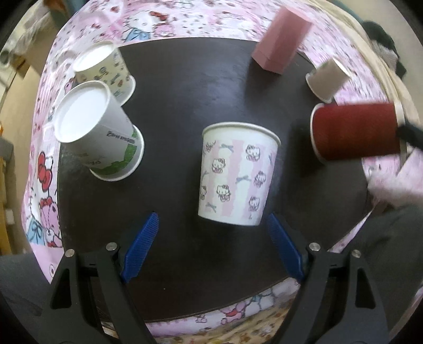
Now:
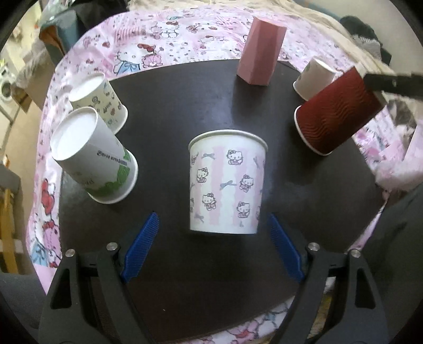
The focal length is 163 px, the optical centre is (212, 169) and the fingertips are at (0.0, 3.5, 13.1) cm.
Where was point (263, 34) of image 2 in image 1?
[288, 25]
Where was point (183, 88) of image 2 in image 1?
[195, 64]
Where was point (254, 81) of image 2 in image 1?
[268, 67]
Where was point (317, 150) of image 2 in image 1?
[322, 156]
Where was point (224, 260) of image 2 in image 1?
[223, 246]
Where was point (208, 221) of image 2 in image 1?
[220, 211]
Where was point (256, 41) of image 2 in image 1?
[279, 30]
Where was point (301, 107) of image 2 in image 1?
[318, 112]
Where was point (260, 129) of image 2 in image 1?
[270, 120]
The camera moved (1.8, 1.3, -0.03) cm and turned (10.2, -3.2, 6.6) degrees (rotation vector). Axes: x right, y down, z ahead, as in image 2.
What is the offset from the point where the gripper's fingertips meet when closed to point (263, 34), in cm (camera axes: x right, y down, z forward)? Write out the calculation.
In image 1: (288, 25)
Lens distortion: too large to triangulate
Depth ≈ 16.8 cm
Right of the camera ≈ 7.4 cm
Down from the camera ≈ -19.7 cm
From the fingertips = (right, down, depth) − fingertips = (7.4, -19.7, 16.8) − (0.0, 3.5, 13.1) = (7.4, -23.2, 3.7) cm
Would the fingertips close on that exact spot? no
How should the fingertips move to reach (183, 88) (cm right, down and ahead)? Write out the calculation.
In image 1: (195, 64)
Lens distortion: too large to triangulate
Depth ≈ 23.1 cm
Right of the camera ≈ -4.6 cm
Down from the camera ≈ -12.8 cm
From the fingertips = (right, down, depth) − fingertips = (-4.6, -12.8, 23.1) − (0.0, 3.5, 13.1) = (-4.6, -16.3, 10.0) cm
Would the fingertips close on that exact spot? no
